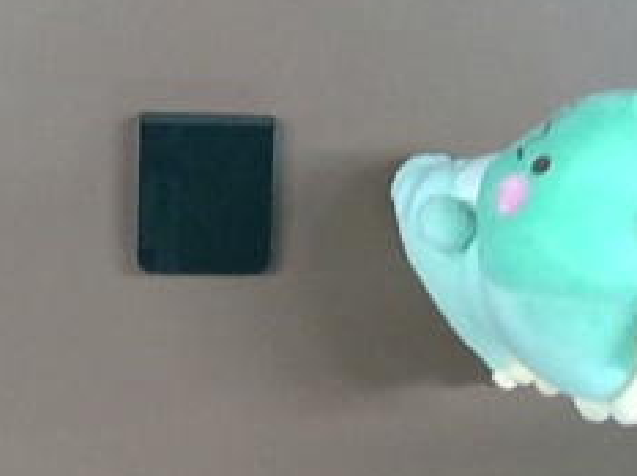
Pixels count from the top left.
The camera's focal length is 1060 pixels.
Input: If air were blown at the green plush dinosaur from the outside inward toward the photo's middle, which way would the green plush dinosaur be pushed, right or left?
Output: Left
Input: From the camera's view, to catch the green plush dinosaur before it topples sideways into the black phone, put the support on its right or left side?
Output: Left
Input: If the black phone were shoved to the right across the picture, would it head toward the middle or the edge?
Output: The middle
